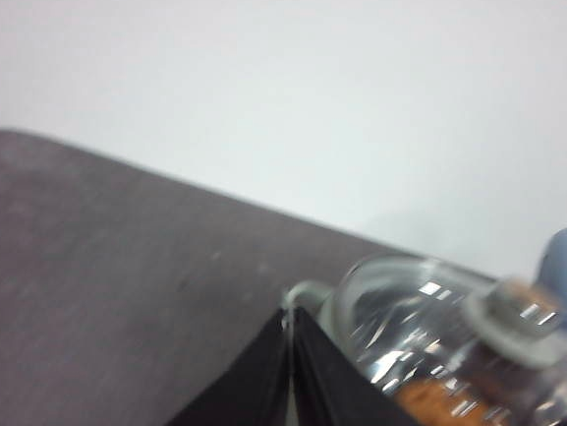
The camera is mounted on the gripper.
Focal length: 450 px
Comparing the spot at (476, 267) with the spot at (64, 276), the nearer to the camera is the spot at (64, 276).
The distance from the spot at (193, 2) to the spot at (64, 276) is 0.428 meters.
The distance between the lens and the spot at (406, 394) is 0.344 meters.
